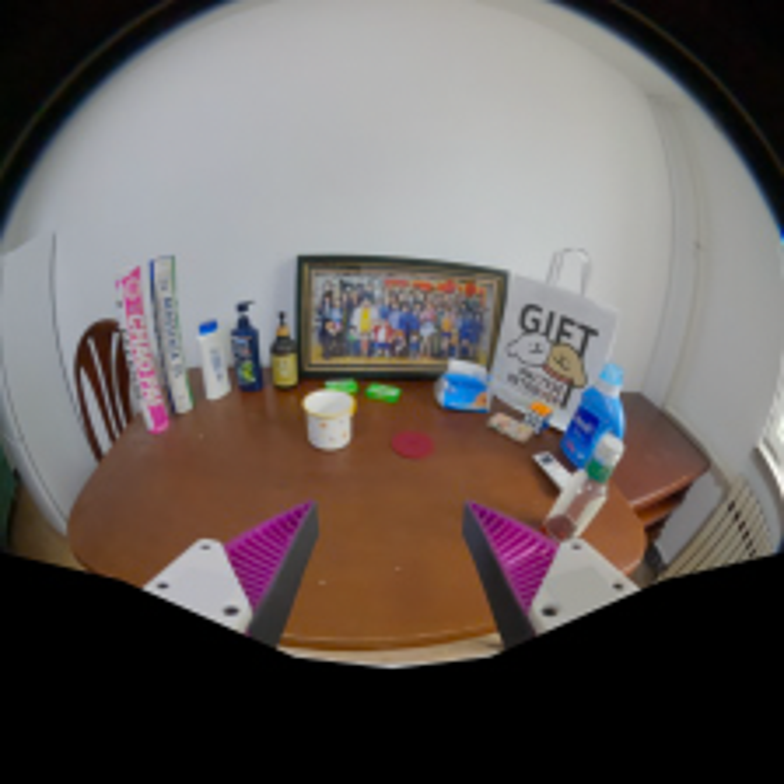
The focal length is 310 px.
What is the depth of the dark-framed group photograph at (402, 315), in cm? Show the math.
Actual size ≈ 32.6 cm
Edge pixels: (402, 260), (402, 376)
Apparent size = 376 − 260 = 116 px
Depth = focal length × actual size / apparent size = 310 × 32.6 / 116 = 87.1 cm
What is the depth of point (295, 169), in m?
0.65
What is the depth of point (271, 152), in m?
0.61
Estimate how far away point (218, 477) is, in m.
0.48
